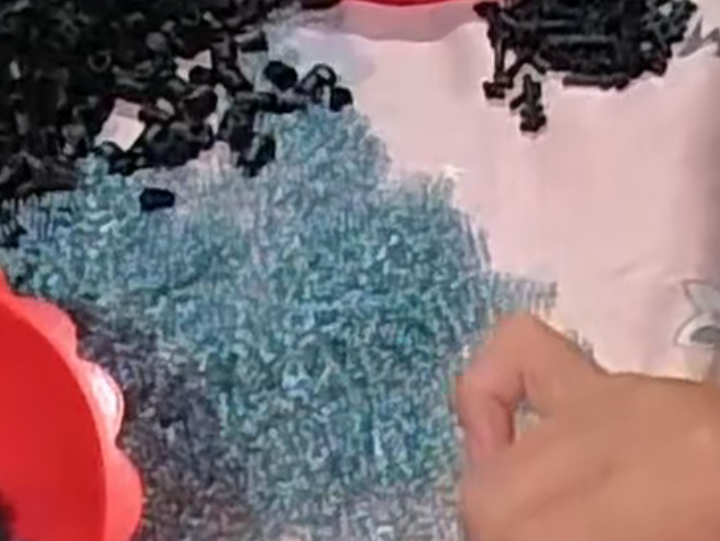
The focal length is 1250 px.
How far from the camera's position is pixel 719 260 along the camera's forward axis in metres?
0.507

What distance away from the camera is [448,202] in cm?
53.9

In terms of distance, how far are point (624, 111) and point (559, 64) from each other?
0.039m

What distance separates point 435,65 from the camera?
61.2 centimetres

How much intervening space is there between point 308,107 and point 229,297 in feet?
0.400

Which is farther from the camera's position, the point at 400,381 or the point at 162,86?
the point at 162,86

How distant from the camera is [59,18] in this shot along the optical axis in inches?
23.81

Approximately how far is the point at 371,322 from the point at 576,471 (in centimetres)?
19.7

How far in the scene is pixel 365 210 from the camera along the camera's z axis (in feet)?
1.717

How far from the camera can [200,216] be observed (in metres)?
0.543

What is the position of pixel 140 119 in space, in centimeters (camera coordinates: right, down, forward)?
(-10.4, -7.1, 58.8)

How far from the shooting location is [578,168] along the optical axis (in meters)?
0.550

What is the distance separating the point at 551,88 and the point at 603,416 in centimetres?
30.4

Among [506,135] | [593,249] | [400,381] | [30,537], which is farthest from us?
[506,135]

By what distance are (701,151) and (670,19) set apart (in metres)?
0.090

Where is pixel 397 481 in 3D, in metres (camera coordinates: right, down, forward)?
(0.013, 0.073, 0.444)

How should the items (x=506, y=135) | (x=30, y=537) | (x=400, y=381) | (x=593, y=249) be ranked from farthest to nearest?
(x=506, y=135) → (x=593, y=249) → (x=400, y=381) → (x=30, y=537)

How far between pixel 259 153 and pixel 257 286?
0.085 metres

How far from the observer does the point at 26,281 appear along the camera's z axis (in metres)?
0.522

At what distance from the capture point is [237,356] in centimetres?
47.2

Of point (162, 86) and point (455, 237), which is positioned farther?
point (162, 86)

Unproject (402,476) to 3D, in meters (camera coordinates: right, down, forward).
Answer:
(0.015, 0.072, 0.446)

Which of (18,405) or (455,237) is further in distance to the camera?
(455,237)
